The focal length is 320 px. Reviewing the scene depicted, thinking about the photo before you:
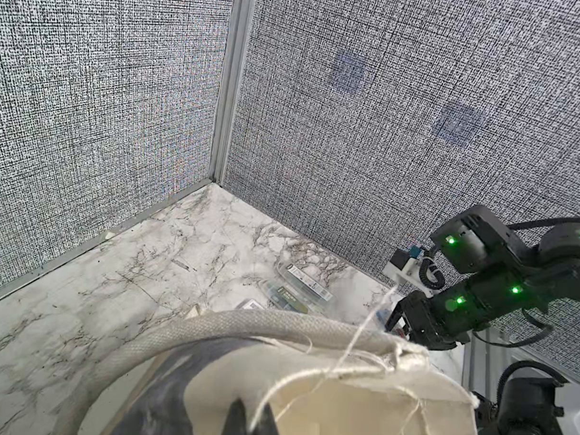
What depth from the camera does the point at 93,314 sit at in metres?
0.461

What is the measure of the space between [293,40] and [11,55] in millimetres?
510

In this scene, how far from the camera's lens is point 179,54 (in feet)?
1.990

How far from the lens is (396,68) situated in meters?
0.642

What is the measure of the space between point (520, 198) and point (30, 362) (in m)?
0.827

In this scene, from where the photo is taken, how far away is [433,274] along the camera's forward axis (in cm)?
46.0

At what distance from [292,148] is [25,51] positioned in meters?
0.537

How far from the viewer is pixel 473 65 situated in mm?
601

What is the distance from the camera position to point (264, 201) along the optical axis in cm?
86.7

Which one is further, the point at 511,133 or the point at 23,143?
the point at 511,133

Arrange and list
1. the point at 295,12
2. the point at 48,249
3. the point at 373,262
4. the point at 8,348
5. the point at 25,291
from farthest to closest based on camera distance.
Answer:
1. the point at 373,262
2. the point at 295,12
3. the point at 48,249
4. the point at 25,291
5. the point at 8,348

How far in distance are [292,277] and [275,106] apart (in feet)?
1.217

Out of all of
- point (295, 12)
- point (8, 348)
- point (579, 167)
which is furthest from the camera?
point (295, 12)

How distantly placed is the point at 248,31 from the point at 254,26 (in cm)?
1.7

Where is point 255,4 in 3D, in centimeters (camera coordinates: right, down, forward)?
(-7.9, -42.3, 69.7)

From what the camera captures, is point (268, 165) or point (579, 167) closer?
point (579, 167)

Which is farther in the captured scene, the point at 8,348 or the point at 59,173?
the point at 59,173

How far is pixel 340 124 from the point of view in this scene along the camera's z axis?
0.718m

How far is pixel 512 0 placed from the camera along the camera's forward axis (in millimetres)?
556

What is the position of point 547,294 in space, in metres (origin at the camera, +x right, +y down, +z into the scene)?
(0.258, 0.075, 0.373)

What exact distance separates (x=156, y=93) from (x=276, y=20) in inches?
11.60

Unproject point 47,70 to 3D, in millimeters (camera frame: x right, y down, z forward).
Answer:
(-332, -189, 396)

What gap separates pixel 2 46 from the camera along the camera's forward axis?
340 millimetres
